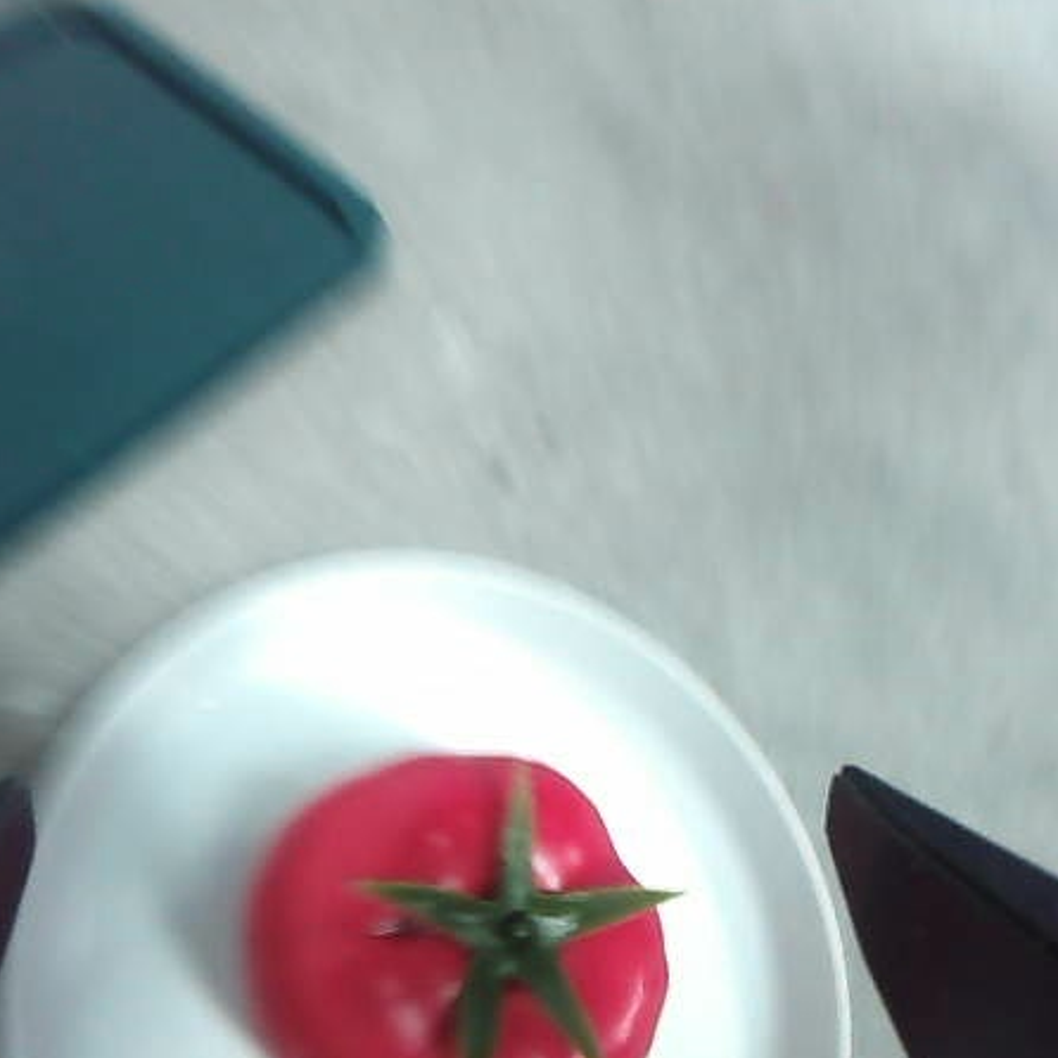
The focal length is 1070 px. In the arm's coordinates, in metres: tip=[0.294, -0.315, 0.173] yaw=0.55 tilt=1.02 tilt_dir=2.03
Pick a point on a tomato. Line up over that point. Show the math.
Tomato: at (456, 945)
Going straight down, the gripper lands at: (373, 1000)
Gap right in the picture ≈ 0.013 m
Gap up in the picture ≈ 0.008 m
Picture right, in the arm's axes = (cos(yaw), sin(yaw)) = (cos(0.55), sin(0.55)) = (0.853, 0.523)
Picture up, in the arm's axes = (-sin(yaw), cos(yaw)) = (-0.523, 0.853)
Move = gap right * picture right + gap up * picture up = 0.013 * (0.853, 0.523) + 0.008 * (-0.523, 0.853) = (0.007, 0.014) m
Goal = tip + move = (0.294, -0.315) + (0.007, 0.014) = (0.301, -0.301) m
Length of the move = sqrt(0.007^2 + 0.014^2) = 0.016 m
Lined up to begin with (within 0.02 m)? 0.016 < 0.02, so yes
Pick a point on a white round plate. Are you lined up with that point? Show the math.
White round plate: at (340, 663)
Going straight down, the gripper lands at: (373, 1000)
Gap right in the picture ≈ -0.008 m
Gap up in the picture ≈ 0.096 m
Picture right, in the arm's axes = (cos(yaw), sin(yaw)) = (cos(0.55), sin(0.55)) = (0.853, 0.523)
Picture up, in the arm's axes = (-sin(yaw), cos(yaw)) = (-0.523, 0.853)
Move = gap right * picture right + gap up * picture up = -0.008 * (0.853, 0.523) + 0.096 * (-0.523, 0.853) = (-0.057, 0.078) m
Goal = tip + move = (0.294, -0.315) + (-0.057, 0.078) = (0.237, -0.237) m
Length of the move = sqrt((-0.057)^2 + 0.078^2) = 0.097 m
Lined up (within 0.02 m)? 0.097 >= 0.02, so no
